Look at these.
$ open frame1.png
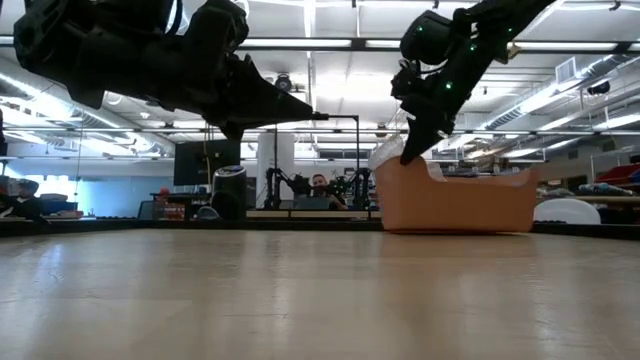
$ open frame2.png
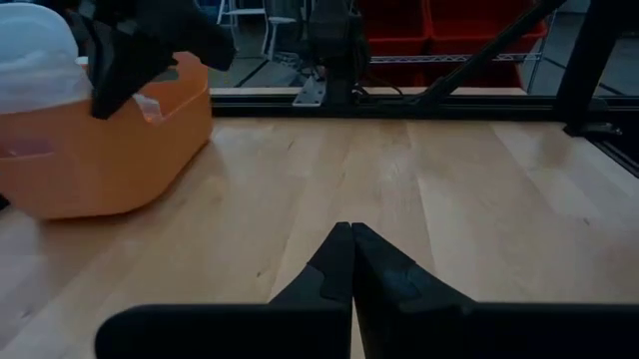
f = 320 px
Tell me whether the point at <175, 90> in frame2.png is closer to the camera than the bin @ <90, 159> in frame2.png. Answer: no
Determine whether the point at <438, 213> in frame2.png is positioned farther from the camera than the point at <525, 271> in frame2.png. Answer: yes
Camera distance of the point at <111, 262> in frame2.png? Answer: 28.8 centimeters
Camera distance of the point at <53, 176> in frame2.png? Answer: 29.1 centimeters
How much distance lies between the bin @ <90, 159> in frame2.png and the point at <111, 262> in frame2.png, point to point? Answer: 9.5 centimeters
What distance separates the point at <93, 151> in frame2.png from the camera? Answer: 28.5 centimeters
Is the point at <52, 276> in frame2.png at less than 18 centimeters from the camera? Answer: no
